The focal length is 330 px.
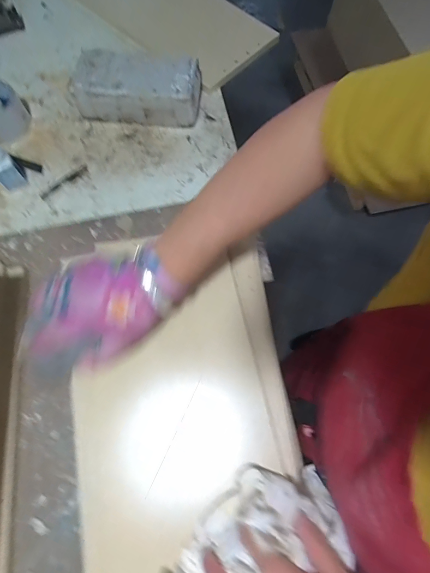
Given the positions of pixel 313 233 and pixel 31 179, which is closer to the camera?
pixel 31 179

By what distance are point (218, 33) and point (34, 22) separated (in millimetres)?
407

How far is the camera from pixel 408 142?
21.0cm

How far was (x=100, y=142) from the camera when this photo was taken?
1.893ft

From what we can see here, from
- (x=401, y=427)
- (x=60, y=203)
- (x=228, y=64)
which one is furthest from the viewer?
(x=228, y=64)

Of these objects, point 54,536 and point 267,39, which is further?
point 267,39

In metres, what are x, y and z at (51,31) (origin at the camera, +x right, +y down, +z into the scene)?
(-0.348, -0.540, 0.690)

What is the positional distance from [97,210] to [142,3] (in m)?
0.82

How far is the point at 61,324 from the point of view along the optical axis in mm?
303

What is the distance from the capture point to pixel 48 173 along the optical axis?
0.56m

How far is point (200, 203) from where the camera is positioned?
31.5 centimetres

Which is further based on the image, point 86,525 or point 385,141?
point 86,525

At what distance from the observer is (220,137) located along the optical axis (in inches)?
22.73

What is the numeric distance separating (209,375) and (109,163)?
0.40 metres

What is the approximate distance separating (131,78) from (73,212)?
0.24 meters

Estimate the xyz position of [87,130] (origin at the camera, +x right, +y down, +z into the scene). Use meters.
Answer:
(-0.229, -0.280, 0.584)

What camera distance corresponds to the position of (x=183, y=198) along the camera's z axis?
1.750ft

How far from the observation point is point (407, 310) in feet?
0.68

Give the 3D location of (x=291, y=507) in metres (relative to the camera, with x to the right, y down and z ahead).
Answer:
(0.068, 0.197, 0.290)

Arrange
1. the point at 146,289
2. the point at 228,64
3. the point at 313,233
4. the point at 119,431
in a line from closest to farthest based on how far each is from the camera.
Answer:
the point at 146,289, the point at 119,431, the point at 228,64, the point at 313,233

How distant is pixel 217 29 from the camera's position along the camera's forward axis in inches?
29.44

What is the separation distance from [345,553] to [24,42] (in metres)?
0.97

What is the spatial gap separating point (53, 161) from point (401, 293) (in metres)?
0.58
